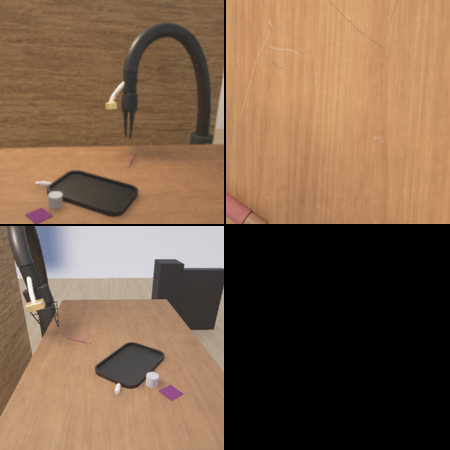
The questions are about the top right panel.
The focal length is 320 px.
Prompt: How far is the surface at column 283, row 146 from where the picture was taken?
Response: Measured from the camera, the surface at column 283, row 146 is 15.9 cm away.

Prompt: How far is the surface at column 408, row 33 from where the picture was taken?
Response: Measured from the camera, the surface at column 408, row 33 is 14.0 cm away.

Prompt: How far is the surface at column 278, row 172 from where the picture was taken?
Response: Measured from the camera, the surface at column 278, row 172 is 16.0 cm away.

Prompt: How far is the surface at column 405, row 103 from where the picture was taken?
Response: Measured from the camera, the surface at column 405, row 103 is 14.3 cm away.

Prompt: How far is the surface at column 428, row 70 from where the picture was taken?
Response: Measured from the camera, the surface at column 428, row 70 is 14.0 cm away.

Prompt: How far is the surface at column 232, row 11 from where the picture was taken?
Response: Measured from the camera, the surface at column 232, row 11 is 15.9 cm away.

